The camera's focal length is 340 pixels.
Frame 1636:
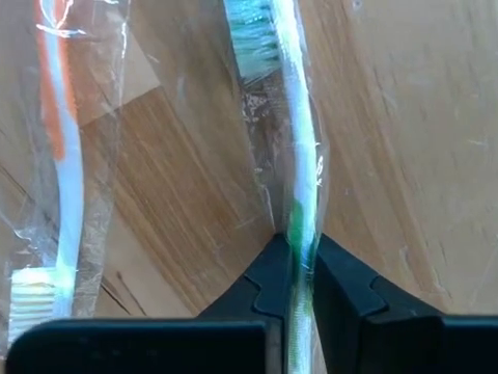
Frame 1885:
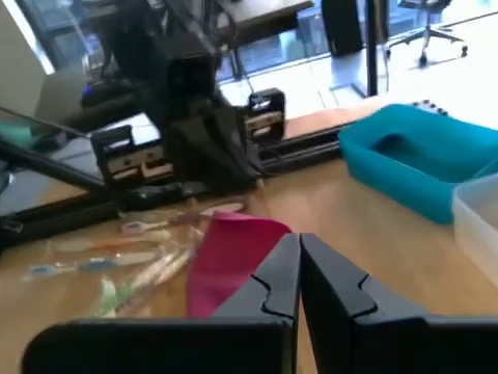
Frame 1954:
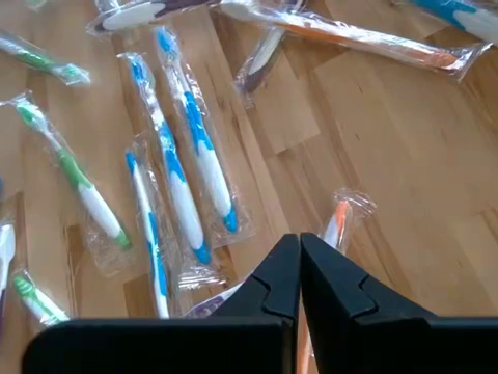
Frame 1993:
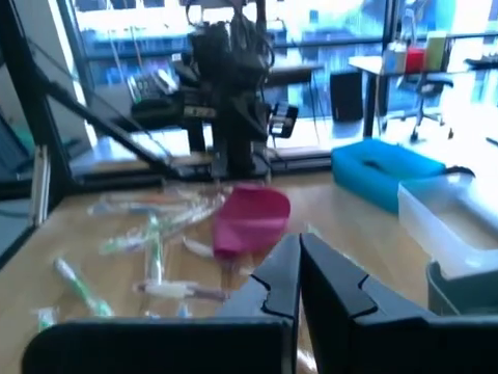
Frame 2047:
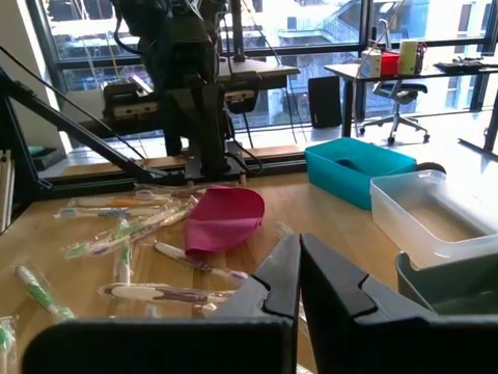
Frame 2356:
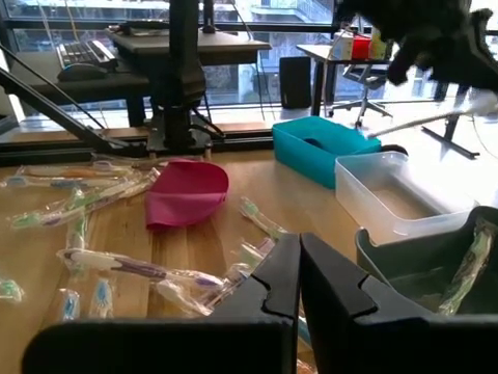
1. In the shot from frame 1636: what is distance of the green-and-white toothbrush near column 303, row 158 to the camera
I'd estimate 9.0 cm.
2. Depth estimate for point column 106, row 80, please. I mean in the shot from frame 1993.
Roughly 347.4 cm.
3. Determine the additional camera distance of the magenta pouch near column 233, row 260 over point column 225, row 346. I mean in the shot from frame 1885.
About 34.6 cm further away.
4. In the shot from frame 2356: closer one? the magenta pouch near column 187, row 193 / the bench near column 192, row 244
Looks like the bench.
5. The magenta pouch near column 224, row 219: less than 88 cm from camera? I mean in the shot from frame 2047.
yep
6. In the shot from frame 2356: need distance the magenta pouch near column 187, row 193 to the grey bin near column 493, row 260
My estimate is 41.1 cm.
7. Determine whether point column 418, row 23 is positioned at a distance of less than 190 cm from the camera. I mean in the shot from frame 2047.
nope
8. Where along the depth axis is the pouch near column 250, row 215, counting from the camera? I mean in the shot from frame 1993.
It's 54.2 cm away.
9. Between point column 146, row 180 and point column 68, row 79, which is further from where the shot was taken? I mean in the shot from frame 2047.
Point column 68, row 79 is the farther one.
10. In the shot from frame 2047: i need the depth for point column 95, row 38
The depth is 325.3 cm.
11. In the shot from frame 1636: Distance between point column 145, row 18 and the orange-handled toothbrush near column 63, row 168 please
4.3 cm
